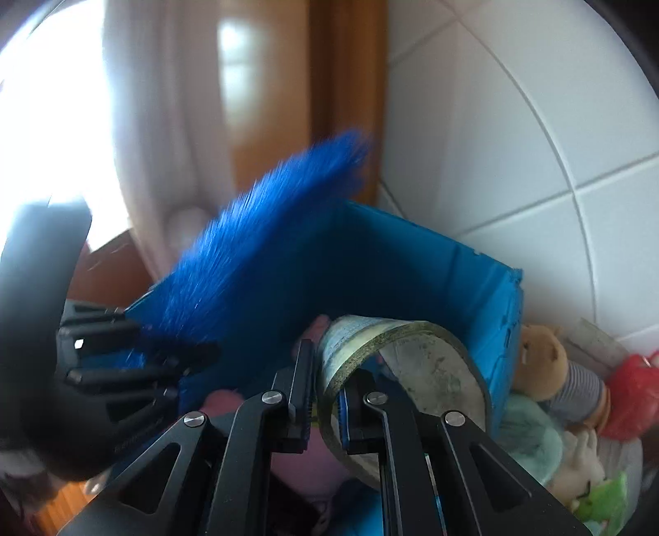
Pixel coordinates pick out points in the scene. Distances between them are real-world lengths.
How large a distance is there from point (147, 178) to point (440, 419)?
4.018 feet

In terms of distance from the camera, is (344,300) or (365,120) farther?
(344,300)

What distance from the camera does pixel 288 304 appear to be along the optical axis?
21.48 inches

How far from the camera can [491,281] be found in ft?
1.169

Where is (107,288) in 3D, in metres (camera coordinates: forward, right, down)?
(0.993, -1.155, 0.035)

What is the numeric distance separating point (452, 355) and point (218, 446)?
112 millimetres

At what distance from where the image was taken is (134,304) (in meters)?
0.284

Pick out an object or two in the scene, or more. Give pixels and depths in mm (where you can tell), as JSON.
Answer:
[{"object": "tiled wall", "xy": [514, 144], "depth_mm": 351}, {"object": "packing tape roll", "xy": [412, 363]}, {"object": "brown plush bear", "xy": [547, 363]}, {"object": "red bag", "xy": [630, 404]}]

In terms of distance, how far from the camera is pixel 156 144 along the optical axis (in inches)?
33.39

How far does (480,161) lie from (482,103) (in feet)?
0.436

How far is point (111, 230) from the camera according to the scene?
105.5 cm

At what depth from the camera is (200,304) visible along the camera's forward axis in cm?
17.2

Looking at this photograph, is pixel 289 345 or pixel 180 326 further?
pixel 289 345

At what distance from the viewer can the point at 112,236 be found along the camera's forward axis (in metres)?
1.044

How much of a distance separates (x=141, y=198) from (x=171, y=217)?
22.3 centimetres

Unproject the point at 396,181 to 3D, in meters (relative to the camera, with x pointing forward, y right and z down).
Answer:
(0.590, 0.181, -0.253)

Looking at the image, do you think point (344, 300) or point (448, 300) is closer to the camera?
point (448, 300)

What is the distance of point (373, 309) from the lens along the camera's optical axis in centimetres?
60.5
